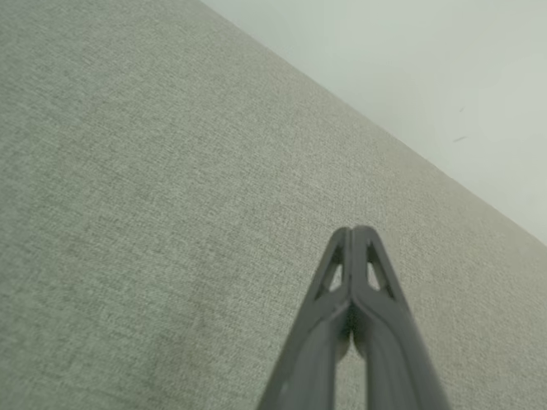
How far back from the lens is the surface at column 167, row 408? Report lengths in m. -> Roughly 0.145 m.
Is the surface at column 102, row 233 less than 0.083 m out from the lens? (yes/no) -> No.
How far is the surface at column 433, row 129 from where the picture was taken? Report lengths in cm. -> Roughly 55.8 cm.
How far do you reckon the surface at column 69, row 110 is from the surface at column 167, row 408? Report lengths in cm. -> Roughly 13.8 cm.
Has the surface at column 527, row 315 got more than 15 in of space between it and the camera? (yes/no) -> No.
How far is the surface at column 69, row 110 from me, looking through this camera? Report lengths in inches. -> Roughly 7.9 in.
